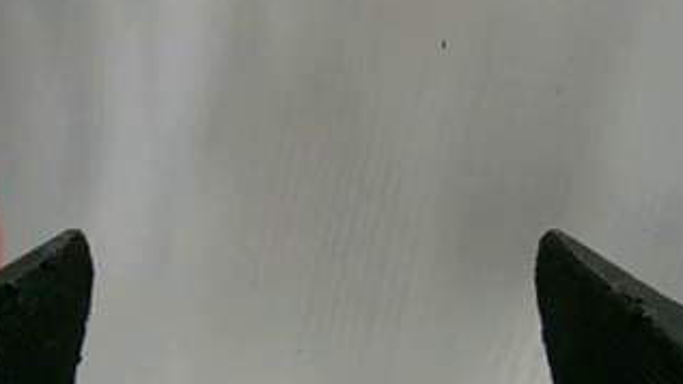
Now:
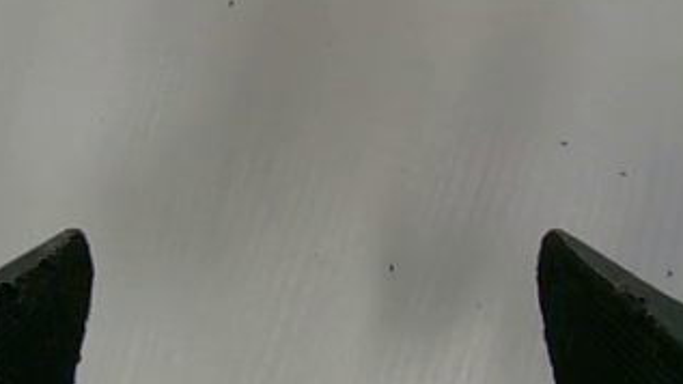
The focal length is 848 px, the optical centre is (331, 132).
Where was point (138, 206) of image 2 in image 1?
[350, 259]
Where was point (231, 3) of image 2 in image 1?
[444, 45]
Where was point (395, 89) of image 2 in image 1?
[634, 140]
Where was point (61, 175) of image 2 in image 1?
[267, 225]
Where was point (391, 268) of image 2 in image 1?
hidden
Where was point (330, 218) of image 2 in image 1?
hidden
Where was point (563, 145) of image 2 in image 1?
out of view
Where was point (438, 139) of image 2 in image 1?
out of view
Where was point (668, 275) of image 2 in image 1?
out of view
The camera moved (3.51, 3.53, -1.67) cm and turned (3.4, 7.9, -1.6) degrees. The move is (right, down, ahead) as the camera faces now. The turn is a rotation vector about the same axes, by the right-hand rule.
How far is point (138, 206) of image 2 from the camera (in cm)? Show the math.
Same point in image 1: (350, 259)
Lens distortion: small
With the camera's turn undone = (350, 259) rotated by (-3.4, -7.9, 1.6) degrees = (228, 311)
Shift in y = 311 - 206 = 105 px
Pixels from centre = 311 - 132 = 179 px
Depth = (focal length * move down - pixels from centre * move ahead) / shift = (848 * 3.53 - 179 * (-1.67)) / 105 = (2993.44 - (-298.93)) / 105 = 3292.37 / 105 = 31.4 cm
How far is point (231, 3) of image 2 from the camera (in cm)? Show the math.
Same point in image 1: (444, 45)
Lens distortion: small
With the camera's turn undone = (444, 45) rotated by (-3.4, -7.9, 1.6) degrees = (328, 98)
Shift in x = 328 - 231 = 97 px
Pixels from centre = 328 - 331 = -3 px
Depth = (focal length * move right - pixels from centre * move ahead) / shift = (848 * 3.51 - (-3) * (-1.67)) / 97 = (2976.48 - 5.01) / 97 = 2971.47 / 97 = 30.6 cm
